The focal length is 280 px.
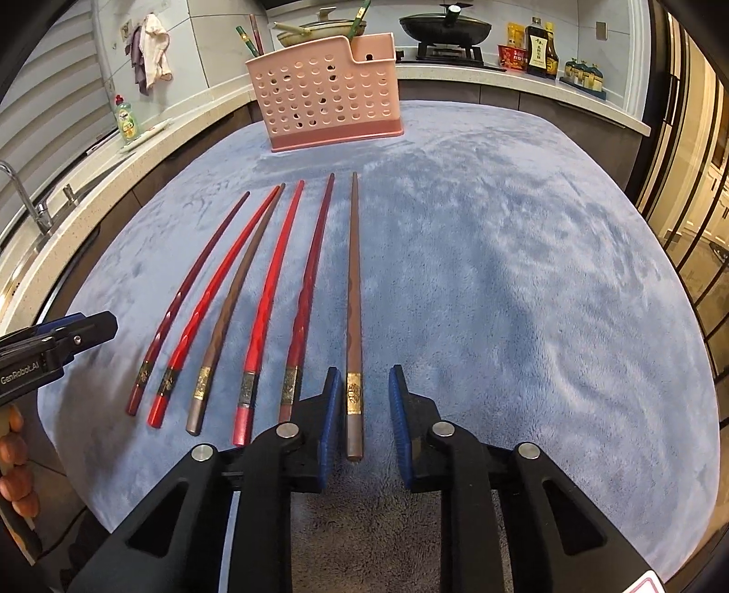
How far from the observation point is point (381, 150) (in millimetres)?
282

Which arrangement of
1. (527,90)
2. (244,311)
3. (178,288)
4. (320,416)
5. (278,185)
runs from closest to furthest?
(320,416) < (244,311) < (178,288) < (278,185) < (527,90)

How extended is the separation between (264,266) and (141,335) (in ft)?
0.383

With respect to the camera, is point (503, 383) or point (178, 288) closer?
point (503, 383)

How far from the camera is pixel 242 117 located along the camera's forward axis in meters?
0.634

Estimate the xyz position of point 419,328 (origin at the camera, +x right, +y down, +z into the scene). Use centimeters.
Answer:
(2.7, 1.1, 14.1)

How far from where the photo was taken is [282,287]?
172 mm

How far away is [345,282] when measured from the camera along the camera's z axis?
0.168 meters

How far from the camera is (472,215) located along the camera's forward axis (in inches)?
7.52

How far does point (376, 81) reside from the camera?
0.831 ft

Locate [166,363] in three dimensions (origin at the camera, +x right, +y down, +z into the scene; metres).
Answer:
(-0.130, 0.037, 0.147)

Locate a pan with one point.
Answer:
(444,22)

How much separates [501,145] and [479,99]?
506mm

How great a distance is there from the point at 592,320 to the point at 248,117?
93.7 centimetres

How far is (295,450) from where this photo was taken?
2.80 inches

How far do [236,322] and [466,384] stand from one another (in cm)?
13.4

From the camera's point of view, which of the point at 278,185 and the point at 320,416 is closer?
the point at 320,416

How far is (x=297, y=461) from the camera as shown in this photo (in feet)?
0.222
